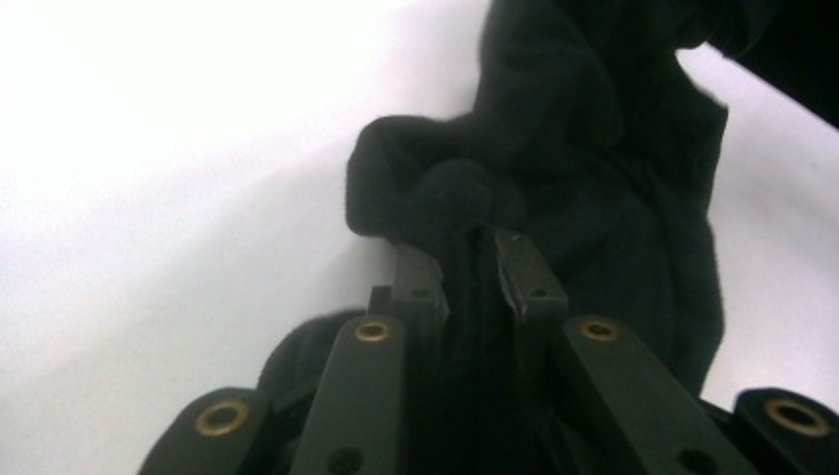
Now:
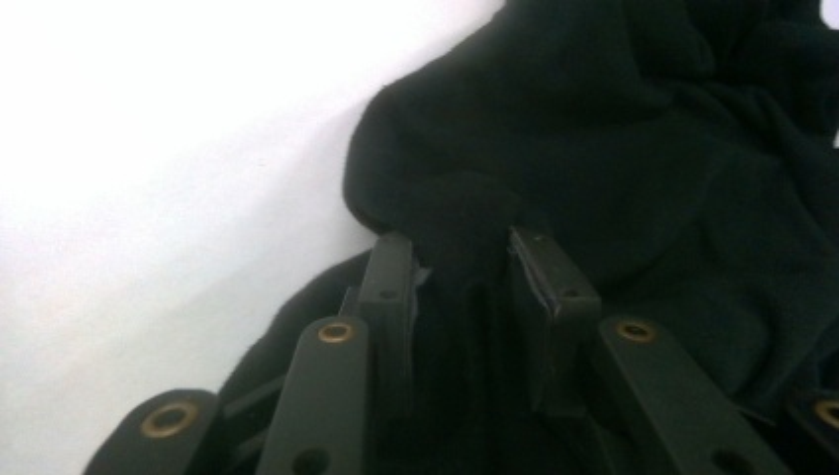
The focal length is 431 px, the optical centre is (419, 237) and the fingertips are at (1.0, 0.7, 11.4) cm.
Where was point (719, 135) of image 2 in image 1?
[613, 195]
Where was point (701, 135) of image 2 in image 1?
[597, 197]
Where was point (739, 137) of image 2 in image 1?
[627, 199]
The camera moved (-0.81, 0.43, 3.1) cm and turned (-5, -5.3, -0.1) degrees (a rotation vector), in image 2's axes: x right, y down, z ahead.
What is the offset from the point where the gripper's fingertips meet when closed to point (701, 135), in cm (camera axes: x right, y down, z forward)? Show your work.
Match in image 1: (597, 197)
Lens distortion: small
Corrected for the turn = (597, 197) rotated by (5, 5.3, 0.1) degrees = (648, 156)
Disparity in x = 648 − 701 = -53 px
Pixels from centre = 648 − 419 = 229 px
Depth = (focal length × move right − pixels from centre × move ahead) ÷ disparity = (431 × (-0.81) − 229 × 3.1) ÷ (-53) = (-349.11 − 709.9) ÷ (-53) = -1059.01 ÷ (-53) = 20.0 cm
Right of the camera = (x − centre x) × depth ÷ focal length = (701 − 419) × 20.0 ÷ 431 = 13.1 cm
Down from the camera = (y − centre y) × depth ÷ focal length = (135 − 237) × 20.0 ÷ 431 = -4.7 cm
From the fingertips = (right, down, depth) − fingertips = (13.1, -4.7, 20.0) − (1.0, 0.7, 11.4) = (12.1, -5.4, 8.6) cm
Is that point where the fingertips would close? no
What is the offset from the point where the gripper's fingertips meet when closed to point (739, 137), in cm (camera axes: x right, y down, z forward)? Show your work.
Match in image 1: (627, 199)
Lens distortion: small
Corrected for the turn = (627, 199) rotated by (5, 5.3, 0.1) degrees = (682, 158)
Disparity in x = 682 − 739 = -57 px
Pixels from centre = 682 − 419 = 263 px
Depth = (focal length × move right − pixels from centre × move ahead) ÷ disparity = (431 × (-0.81) − 263 × 3.1) ÷ (-57) = (-349.11 − 815.3) ÷ (-57) = -1164.41 ÷ (-57) = 20.4 cm
Right of the camera ≈ 15.3 cm
Down from the camera ≈ -4.8 cm
From the fingertips = (right, down, depth) − fingertips = (15.3, -4.8, 20.4) − (1.0, 0.7, 11.4) = (14.3, -5.5, 9.0) cm
Is that point where the fingertips would close? no
